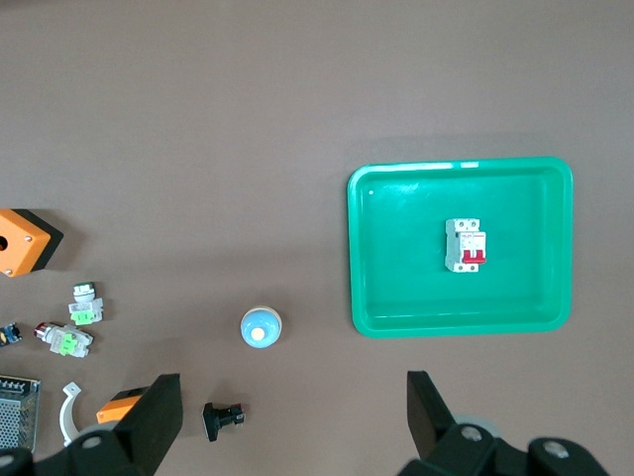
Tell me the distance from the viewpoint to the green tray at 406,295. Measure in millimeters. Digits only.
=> 608
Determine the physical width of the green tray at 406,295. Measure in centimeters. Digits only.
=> 33.1
